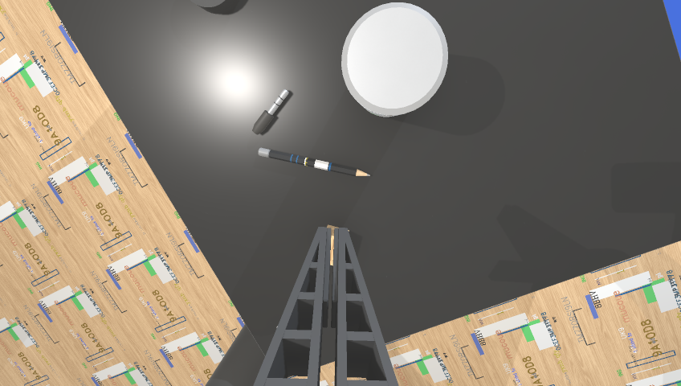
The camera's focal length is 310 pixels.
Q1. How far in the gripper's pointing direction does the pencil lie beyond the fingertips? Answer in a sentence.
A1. That'd be 196 millimeters.

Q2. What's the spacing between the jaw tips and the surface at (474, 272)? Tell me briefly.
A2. roughly 281 millimeters

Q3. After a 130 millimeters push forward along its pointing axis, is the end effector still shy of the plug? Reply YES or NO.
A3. YES

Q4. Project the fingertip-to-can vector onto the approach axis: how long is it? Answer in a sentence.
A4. That'd be 121 millimeters.

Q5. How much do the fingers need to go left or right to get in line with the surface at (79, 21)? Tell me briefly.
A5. Roughly 276 millimeters left.

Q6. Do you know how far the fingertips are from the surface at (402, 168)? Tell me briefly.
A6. Approximately 225 millimeters.

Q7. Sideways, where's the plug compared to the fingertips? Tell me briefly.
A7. About 72 millimeters left, I think.

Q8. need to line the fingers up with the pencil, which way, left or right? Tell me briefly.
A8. Left, judging by the image.

